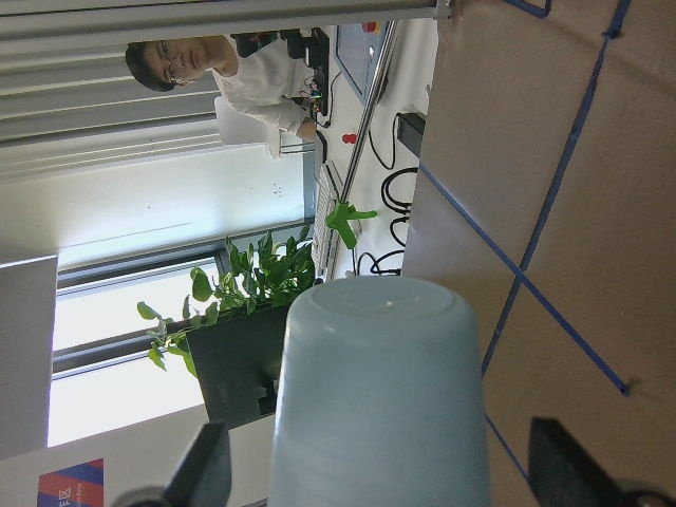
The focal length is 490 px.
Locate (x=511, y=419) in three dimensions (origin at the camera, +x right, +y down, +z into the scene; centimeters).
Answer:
(21.6, 20.9, 61.8)

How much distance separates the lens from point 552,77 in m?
0.434

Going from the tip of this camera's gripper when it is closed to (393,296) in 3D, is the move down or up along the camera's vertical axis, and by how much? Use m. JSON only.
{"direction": "up", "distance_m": 0.046}

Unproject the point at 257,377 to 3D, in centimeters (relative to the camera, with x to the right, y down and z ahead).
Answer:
(-19.6, 29.3, 116.2)

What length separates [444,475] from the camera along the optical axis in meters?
0.129

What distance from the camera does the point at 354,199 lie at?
47.74 inches

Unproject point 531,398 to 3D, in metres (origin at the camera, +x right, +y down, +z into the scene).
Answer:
(0.221, 0.168, 0.567)

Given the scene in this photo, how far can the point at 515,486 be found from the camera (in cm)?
64.2

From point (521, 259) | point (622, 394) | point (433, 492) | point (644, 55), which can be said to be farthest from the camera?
point (521, 259)

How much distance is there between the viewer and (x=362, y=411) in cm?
12.8

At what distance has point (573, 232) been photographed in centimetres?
45.2

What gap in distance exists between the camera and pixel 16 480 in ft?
7.780

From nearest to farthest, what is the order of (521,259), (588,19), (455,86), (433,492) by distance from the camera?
(433,492) < (588,19) < (521,259) < (455,86)

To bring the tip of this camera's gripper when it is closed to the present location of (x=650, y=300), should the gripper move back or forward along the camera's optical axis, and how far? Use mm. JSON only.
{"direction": "forward", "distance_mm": 228}

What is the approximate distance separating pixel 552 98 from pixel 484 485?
392 millimetres

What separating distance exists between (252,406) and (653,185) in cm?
108.4

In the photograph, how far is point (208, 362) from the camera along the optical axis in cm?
106.0

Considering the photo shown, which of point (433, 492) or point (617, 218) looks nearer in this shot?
point (433, 492)

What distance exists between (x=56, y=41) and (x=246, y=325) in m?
0.697

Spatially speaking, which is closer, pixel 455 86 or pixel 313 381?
pixel 313 381

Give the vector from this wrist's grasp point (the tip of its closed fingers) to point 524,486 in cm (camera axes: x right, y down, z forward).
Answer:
(22.2, 23.8, 46.2)

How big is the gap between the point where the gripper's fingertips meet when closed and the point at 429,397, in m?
0.040

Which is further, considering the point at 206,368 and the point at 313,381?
the point at 206,368

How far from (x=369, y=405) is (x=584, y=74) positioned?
0.383m

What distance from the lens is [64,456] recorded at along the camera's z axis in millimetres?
2478

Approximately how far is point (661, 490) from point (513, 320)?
21.0 centimetres

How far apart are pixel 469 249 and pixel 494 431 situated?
9.95 inches
